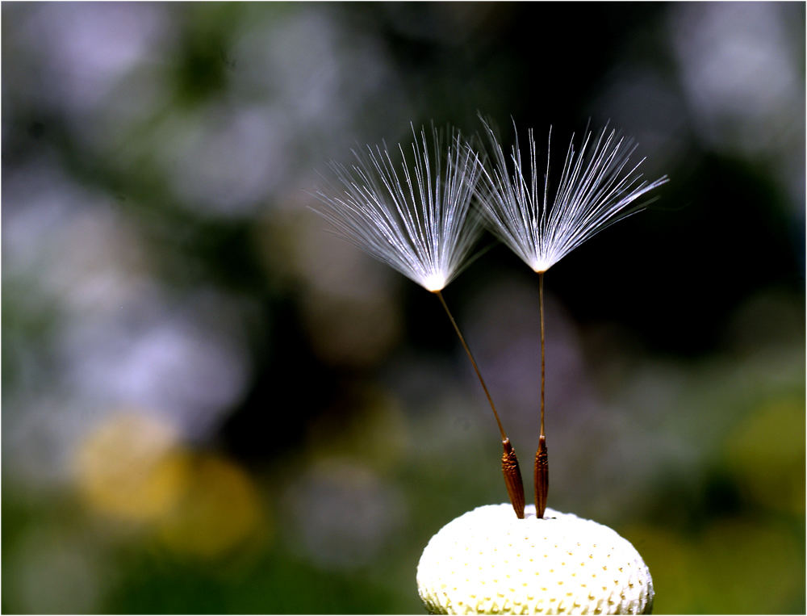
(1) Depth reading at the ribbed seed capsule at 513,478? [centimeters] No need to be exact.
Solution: From the look of it, the ribbed seed capsule at 513,478 is 5 centimetres from the camera.
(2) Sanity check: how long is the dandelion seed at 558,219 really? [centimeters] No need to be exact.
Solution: Judging from the image, the dandelion seed at 558,219 is about 2 centimetres long.
